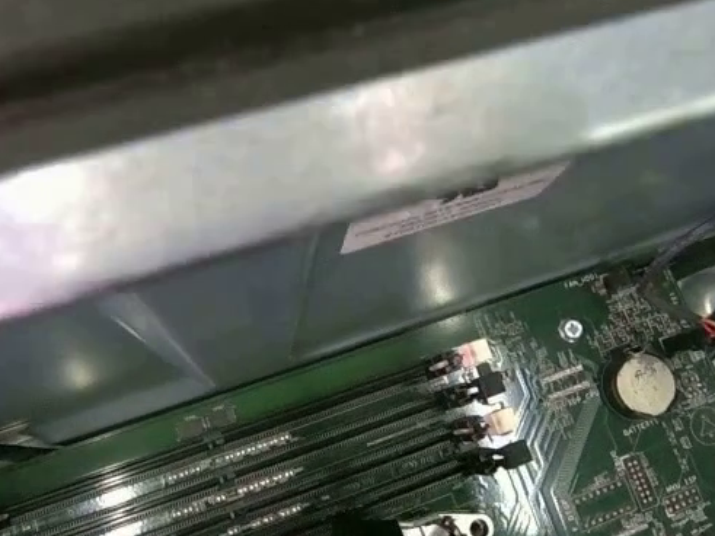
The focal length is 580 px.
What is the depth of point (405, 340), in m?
0.182
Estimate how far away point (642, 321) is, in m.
0.194
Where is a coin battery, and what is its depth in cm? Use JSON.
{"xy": [637, 382], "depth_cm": 18.2}
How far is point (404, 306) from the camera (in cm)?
13.9
